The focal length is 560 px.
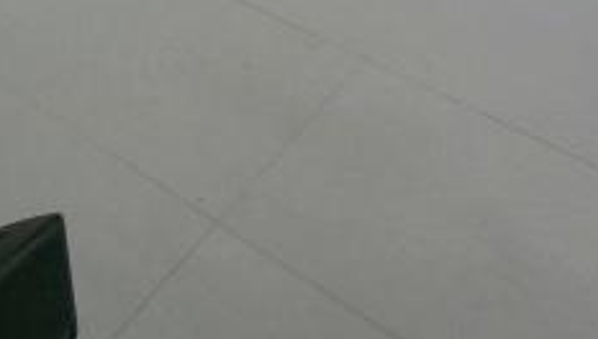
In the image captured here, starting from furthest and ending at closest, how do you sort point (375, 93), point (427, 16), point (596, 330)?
point (427, 16)
point (375, 93)
point (596, 330)

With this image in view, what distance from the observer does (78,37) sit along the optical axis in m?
0.236

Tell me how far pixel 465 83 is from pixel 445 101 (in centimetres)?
1.3

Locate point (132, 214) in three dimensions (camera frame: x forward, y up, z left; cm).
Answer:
(18.7, -1.5, 5.6)

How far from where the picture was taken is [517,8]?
246 millimetres

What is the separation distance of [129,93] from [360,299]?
11.9 cm

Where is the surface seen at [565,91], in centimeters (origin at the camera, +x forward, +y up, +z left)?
(21.8, 3.0, -10.3)

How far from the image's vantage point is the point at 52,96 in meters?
0.217

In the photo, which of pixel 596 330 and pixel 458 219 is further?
pixel 458 219

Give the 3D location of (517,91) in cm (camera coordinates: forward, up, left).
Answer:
(21.8, 3.0, -8.4)

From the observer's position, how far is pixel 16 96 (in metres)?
0.217

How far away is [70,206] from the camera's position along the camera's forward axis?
7.41 inches

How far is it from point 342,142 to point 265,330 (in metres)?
0.074

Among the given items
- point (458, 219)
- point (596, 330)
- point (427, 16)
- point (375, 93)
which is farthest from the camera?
point (427, 16)

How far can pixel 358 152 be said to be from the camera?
7.91 inches

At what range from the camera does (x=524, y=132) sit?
207mm

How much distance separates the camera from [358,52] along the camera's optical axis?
230 millimetres

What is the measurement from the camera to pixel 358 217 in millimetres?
185

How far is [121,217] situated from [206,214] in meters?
0.028

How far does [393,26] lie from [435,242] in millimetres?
103

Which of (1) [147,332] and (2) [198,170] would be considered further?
(2) [198,170]

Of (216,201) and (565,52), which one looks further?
(565,52)

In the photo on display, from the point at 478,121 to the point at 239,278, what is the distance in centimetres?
10.6
